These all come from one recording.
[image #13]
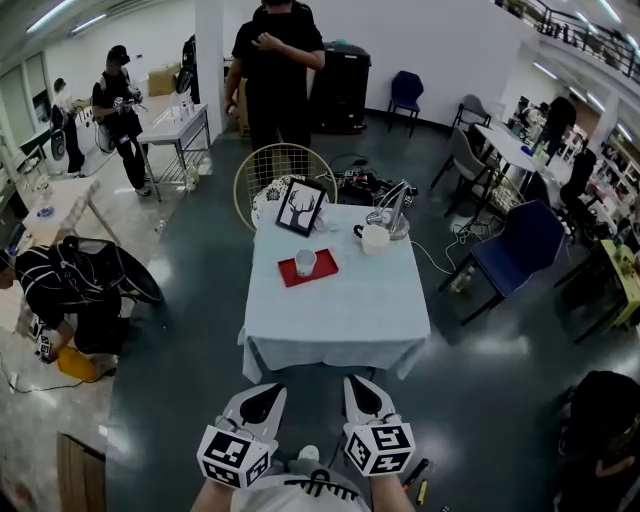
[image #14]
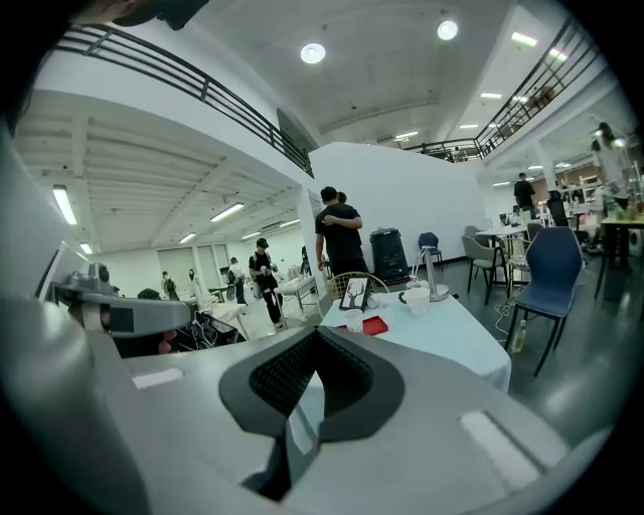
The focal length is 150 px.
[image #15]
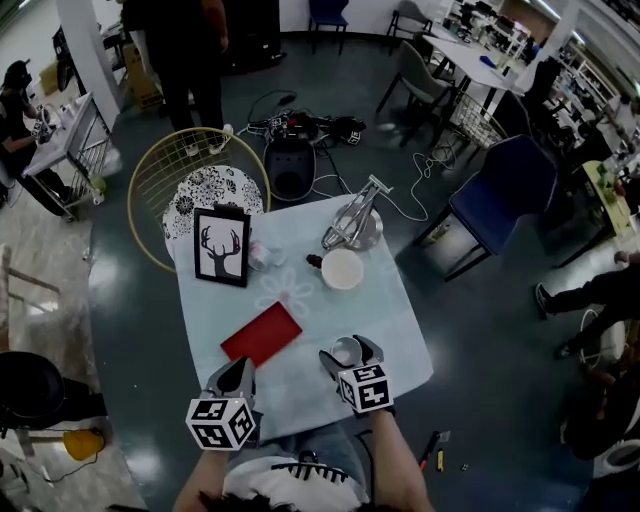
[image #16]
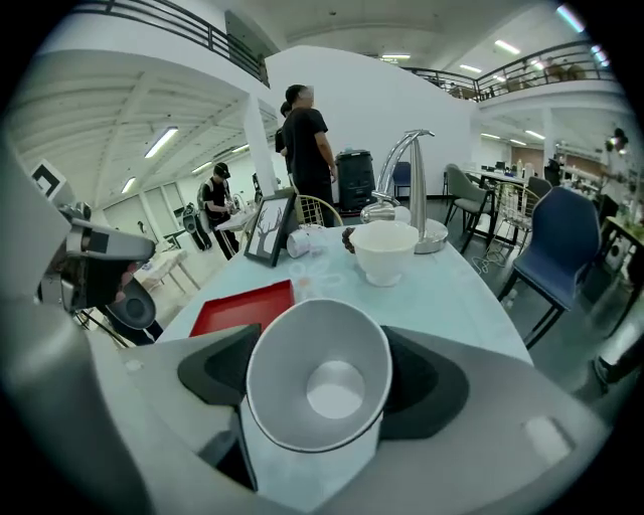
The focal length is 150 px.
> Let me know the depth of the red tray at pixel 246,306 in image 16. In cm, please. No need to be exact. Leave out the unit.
26
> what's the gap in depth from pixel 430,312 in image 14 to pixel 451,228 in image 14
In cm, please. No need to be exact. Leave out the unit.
211
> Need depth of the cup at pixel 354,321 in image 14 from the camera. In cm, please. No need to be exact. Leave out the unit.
51
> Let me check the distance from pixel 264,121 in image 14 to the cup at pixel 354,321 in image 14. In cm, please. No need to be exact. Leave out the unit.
344
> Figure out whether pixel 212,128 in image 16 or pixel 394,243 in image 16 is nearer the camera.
pixel 394,243 in image 16
